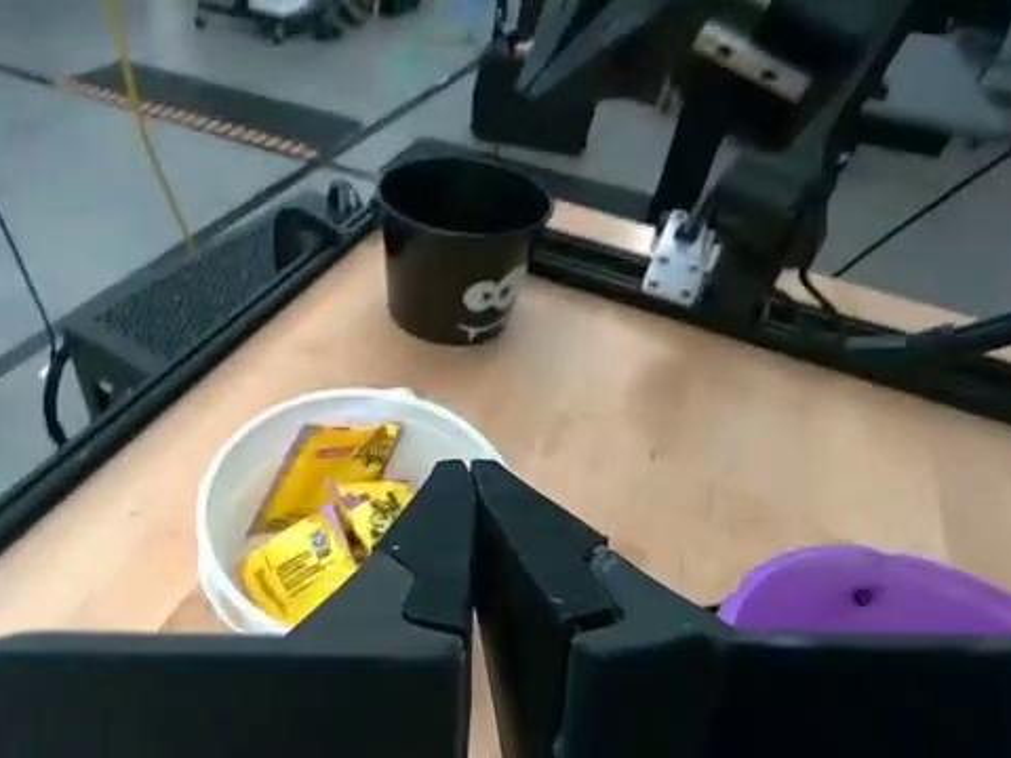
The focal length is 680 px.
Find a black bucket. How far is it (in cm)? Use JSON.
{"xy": [460, 249], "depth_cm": 52.7}
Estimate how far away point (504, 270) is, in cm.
55.1
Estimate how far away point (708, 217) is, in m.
0.61
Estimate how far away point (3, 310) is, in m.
1.97
